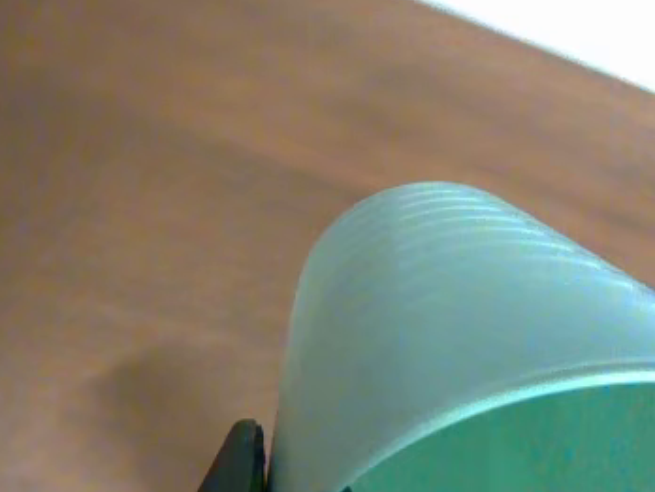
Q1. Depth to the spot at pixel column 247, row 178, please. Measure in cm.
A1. roughly 38.7 centimeters

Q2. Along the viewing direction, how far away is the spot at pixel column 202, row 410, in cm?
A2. roughly 36.6 centimeters

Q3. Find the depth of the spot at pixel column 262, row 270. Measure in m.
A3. roughly 0.384 meters

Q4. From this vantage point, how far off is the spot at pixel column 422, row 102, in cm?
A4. roughly 42.5 centimeters

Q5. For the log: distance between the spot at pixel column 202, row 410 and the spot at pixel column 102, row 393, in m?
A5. roughly 0.060 meters

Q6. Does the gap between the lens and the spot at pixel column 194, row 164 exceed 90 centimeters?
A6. no

